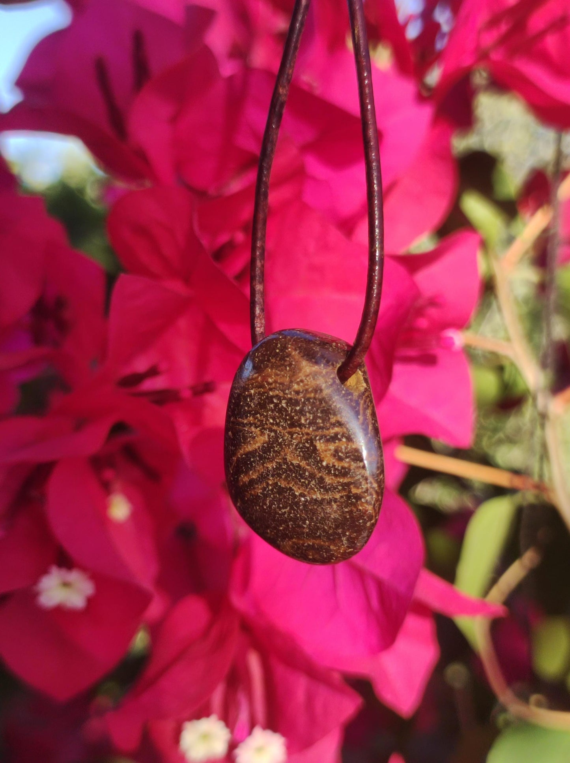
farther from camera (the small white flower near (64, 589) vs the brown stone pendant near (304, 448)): the small white flower
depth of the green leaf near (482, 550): 181 millimetres
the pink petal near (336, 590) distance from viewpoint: 144 millimetres
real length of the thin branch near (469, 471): 31 millimetres
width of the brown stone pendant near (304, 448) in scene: 19 millimetres
